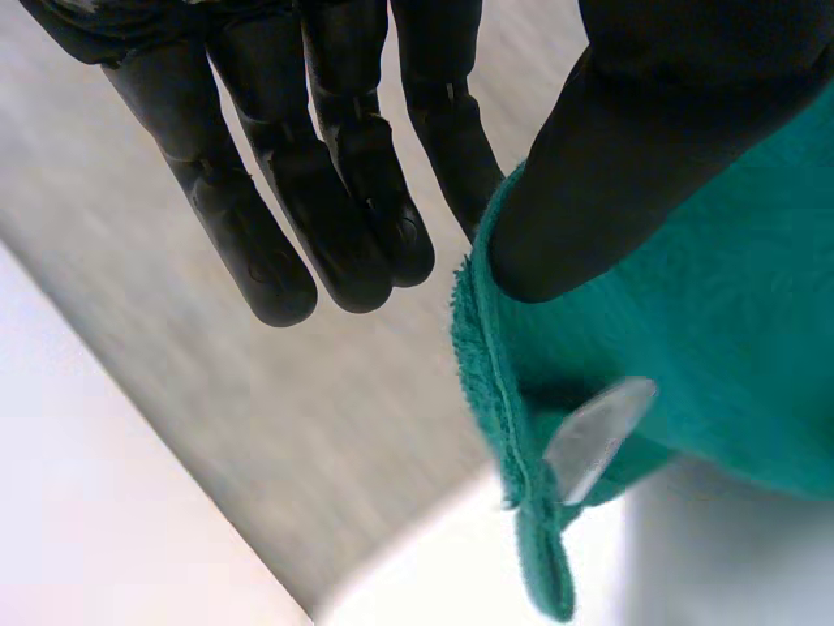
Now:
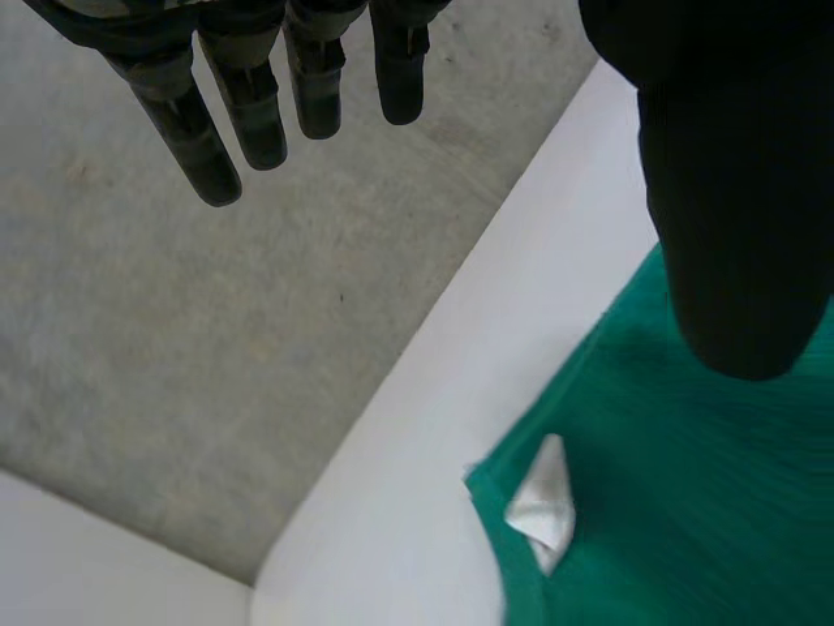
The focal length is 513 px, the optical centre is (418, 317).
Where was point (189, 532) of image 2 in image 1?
[293, 560]
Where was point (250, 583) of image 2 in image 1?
out of view
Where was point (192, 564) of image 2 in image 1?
[285, 591]
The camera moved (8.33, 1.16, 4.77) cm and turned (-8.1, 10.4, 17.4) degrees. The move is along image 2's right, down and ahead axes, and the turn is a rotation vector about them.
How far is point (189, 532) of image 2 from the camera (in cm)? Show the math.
Same point in image 1: (293, 560)
Lens distortion: small
With the camera's turn undone = (293, 560) rotated by (8.1, -10.4, -17.4) degrees = (270, 525)
Disparity in x = 270 - 189 = 81 px
Pixels from centre = 270 - 418 = -148 px
Depth = (focal length * move right - pixels from centre * move ahead) / disparity = (513 * 8.33 - (-148) * 4.77) / 81 = (4273.29 - (-705.96)) / 81 = 4979.25 / 81 = 61.5 cm
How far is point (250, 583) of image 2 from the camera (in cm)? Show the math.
Same point in image 1: out of view, so can't triangulate
Depth ~ 62.1 cm
